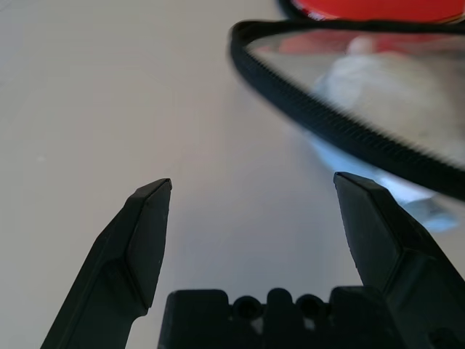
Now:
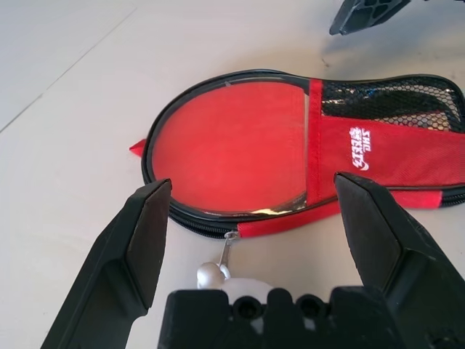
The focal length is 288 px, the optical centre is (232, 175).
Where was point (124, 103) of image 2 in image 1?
out of view
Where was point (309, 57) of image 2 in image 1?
out of view
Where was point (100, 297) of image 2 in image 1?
on the gripper
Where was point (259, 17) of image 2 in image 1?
out of view
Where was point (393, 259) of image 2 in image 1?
on the gripper
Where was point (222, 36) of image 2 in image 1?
out of view
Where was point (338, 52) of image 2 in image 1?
out of view
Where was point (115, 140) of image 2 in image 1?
out of view
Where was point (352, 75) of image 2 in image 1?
out of view
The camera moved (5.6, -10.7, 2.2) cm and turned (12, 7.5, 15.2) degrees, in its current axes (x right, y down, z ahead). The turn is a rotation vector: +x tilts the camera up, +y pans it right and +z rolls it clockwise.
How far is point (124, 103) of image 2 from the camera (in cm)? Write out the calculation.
Same point in image 1: out of view, so can't triangulate
Depth ≈ 34.2 cm
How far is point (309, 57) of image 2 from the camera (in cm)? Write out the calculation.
Same point in image 1: out of view, so can't triangulate
Depth ≈ 33.6 cm
